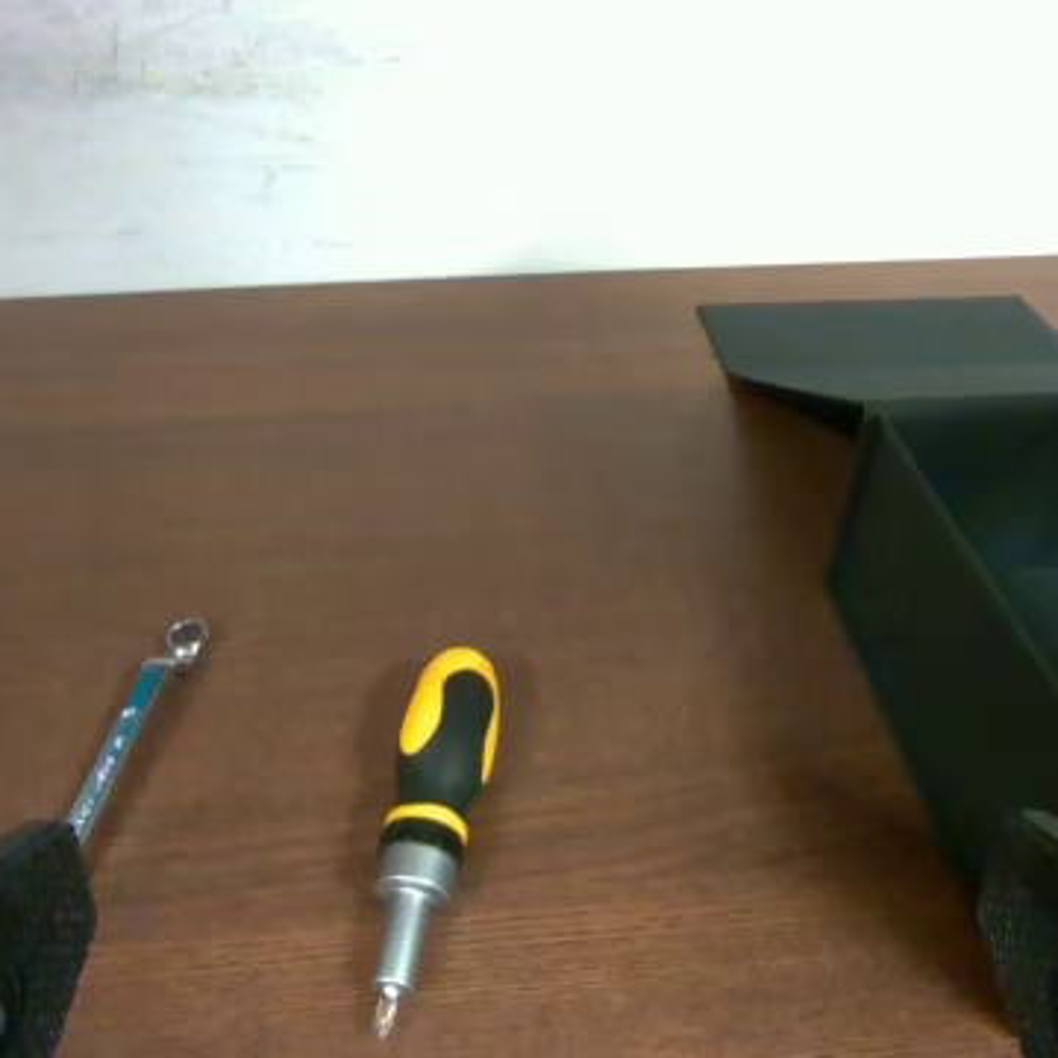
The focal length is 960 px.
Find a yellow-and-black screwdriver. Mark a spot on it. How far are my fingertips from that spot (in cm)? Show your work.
Where the fingertips would meet: pixel (532, 868), depth ≈ 9.5 cm
Yellow-and-black screwdriver: pixel (454, 718), depth ≈ 29.1 cm
Forward = object depth - fingertip depth = 29.1 - 9.5 = 19.6 cm
Right of the fingertips ≈ -2.6 cm
Down from the fingertips ≈ 2.3 cm
Total distance = √(forward² + right² + down²) = √(19.6² + (-2.6)² + 2.3²) = 19.9 cm
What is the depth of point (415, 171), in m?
0.555
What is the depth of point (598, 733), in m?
0.323
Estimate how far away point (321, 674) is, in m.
0.342
